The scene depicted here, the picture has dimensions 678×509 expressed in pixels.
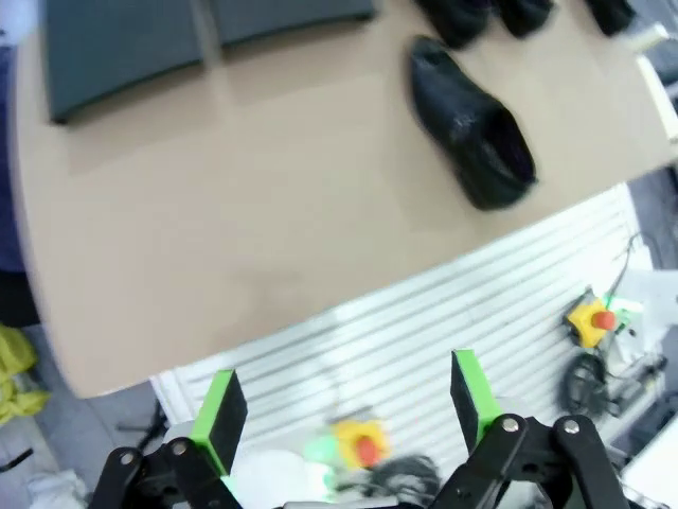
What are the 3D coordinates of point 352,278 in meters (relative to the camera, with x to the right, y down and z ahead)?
(0.012, 0.020, 0.471)

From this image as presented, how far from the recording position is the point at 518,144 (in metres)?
0.433

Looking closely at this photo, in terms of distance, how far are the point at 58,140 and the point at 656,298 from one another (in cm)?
105.7

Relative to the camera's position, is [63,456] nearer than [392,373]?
No

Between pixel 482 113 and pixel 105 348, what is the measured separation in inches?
21.43

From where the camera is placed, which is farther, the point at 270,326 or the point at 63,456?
the point at 63,456

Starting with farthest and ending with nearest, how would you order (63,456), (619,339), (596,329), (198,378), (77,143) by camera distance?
1. (63,456)
2. (619,339)
3. (596,329)
4. (198,378)
5. (77,143)

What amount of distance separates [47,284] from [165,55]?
1.075 ft

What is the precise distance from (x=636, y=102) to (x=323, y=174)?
696mm

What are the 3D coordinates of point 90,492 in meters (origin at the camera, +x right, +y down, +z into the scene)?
(-1.085, 0.991, 1.177)

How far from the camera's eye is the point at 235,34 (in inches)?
15.45

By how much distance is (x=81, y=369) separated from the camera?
1.325 feet

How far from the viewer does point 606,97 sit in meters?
0.572

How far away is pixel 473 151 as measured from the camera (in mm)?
430

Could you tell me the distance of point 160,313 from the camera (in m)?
0.428

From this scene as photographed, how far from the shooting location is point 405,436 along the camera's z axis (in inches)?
24.52

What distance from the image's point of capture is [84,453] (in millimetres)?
1189

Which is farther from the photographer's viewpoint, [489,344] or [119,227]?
[489,344]

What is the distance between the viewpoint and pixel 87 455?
1.192 m

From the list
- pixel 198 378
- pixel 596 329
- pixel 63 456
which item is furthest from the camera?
pixel 63 456

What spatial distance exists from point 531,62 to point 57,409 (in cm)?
187.2

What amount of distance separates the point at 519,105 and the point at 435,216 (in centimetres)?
24.7

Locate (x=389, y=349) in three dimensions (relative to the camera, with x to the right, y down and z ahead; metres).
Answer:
(0.077, 0.144, 0.621)
